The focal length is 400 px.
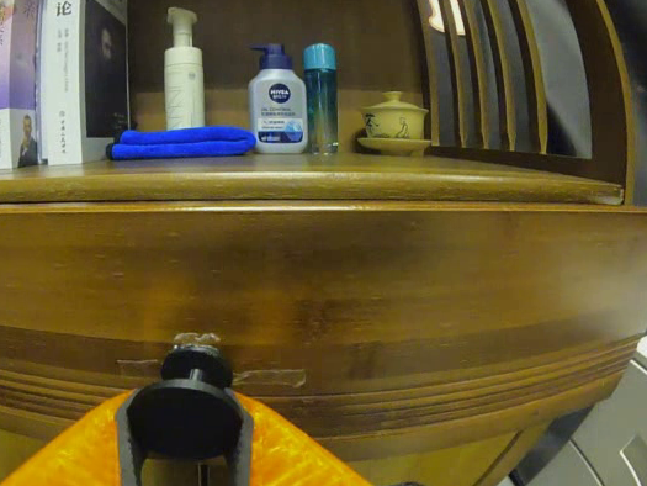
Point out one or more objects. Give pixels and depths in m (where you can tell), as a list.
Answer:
- drawer (234, 302): 0.166 m
- small lidded tea cup (394, 119): 0.430 m
- slim teal bottle (319, 96): 0.411 m
- white pump bottle (185, 73): 0.370 m
- countertop (456, 181)
- folded blue cloth (181, 142): 0.340 m

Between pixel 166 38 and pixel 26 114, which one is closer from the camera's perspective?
pixel 26 114

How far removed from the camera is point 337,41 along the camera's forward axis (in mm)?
483

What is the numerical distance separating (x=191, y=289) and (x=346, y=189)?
0.277 feet

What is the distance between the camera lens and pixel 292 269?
167mm

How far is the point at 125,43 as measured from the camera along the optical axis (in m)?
0.382

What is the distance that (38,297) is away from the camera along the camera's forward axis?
151 millimetres

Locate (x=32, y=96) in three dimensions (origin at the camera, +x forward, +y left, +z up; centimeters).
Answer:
(28.2, 26.0, 16.3)

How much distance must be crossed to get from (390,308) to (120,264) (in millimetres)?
120

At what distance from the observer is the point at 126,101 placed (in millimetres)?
399

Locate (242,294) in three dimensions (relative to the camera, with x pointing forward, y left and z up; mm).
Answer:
(166, 34, -25)

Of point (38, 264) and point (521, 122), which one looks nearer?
point (38, 264)

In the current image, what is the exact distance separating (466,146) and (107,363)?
426mm

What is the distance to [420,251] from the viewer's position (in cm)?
17.4

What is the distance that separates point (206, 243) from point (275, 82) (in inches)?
11.62

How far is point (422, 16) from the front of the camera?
1.547 feet

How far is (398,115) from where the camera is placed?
42.9 cm
